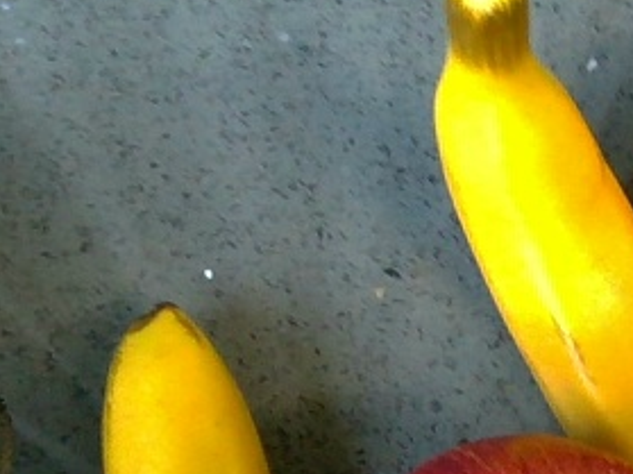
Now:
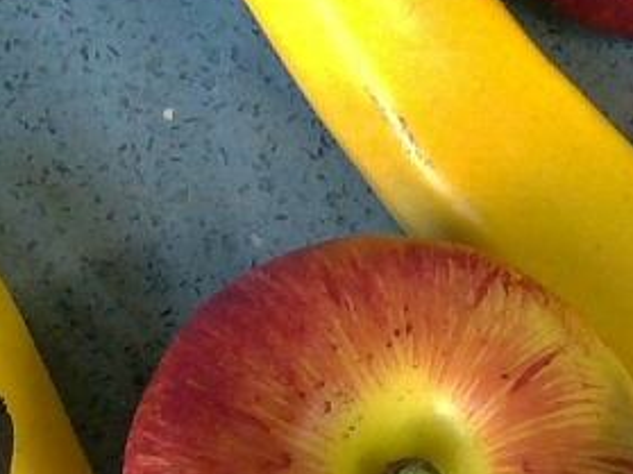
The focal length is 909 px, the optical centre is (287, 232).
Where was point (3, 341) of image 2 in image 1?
[254, 459]
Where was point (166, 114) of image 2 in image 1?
[378, 293]
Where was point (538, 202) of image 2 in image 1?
out of view
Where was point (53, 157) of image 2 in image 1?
[286, 312]
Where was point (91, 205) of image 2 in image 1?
[312, 355]
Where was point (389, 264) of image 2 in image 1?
[568, 465]
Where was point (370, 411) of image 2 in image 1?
out of view
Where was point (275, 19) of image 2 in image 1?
[489, 250]
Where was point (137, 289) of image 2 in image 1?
[339, 428]
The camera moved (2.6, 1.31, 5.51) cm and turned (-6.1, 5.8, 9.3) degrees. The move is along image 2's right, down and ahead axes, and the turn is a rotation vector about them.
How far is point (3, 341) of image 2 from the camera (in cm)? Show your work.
Match in image 1: (254, 459)
Lens distortion: small
Without the rotation = (254, 459) rotated by (6.1, -5.8, -9.3) degrees = (192, 370)
Disparity in x = 192 - 3 = 189 px
Pixels from centre = 192 - 287 = -95 px
Depth = (focal length × move right - pixels from centre × move ahead) / disparity = (909 × 2.6 - (-95) × 5.51) / 189 = (2363.4 - (-523.45)) / 189 = 2886.85 / 189 = 15.3 cm
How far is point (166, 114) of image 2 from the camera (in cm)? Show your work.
Match in image 1: (378, 293)
Lens distortion: small
Without the rotation = (378, 293) rotated by (6.1, -5.8, -9.3) degrees = (287, 188)
Disparity in x = 287 - 166 = 121 px
Pixels from centre = 287 - 287 = 0 px
Depth = (focal length × move right - pixels from centre × move ahead) / disparity = (909 × 2.6 - 0 × 5.51) / 121 = (2363.4 - 0) / 121 = 2363.4 / 121 = 19.5 cm
